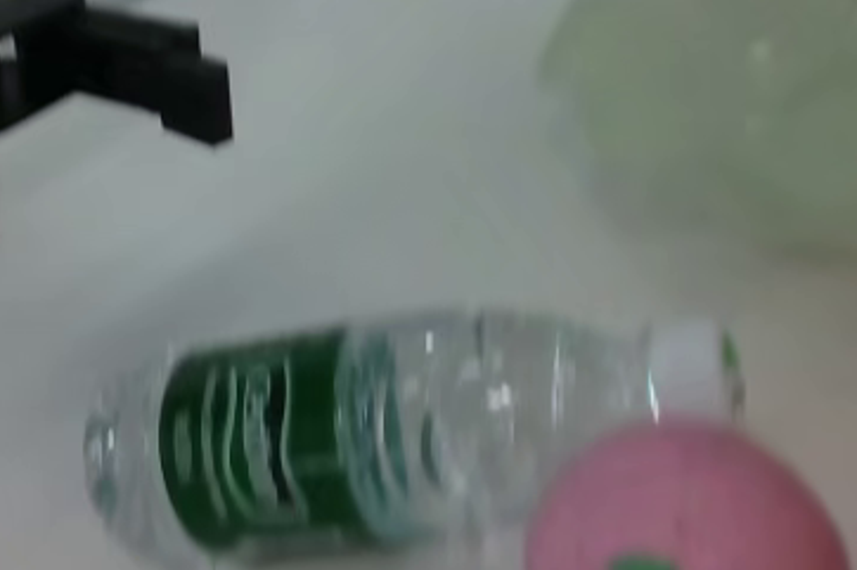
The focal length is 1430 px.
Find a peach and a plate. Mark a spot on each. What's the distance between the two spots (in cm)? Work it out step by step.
Peach: pixel (687, 547), depth ≈ 29.4 cm
Plate: pixel (813, 67), depth ≈ 52.2 cm
Gap across the image ≈ 14.8 cm
Depth gap = 52.2 − 29.4 = 22.8 cm
Distance = √(gap across the image² + depth gap²) = √(14.8² + 22.8²) = 27.2 cm
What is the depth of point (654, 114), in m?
0.478
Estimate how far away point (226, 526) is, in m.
0.390
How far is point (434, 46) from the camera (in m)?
0.668
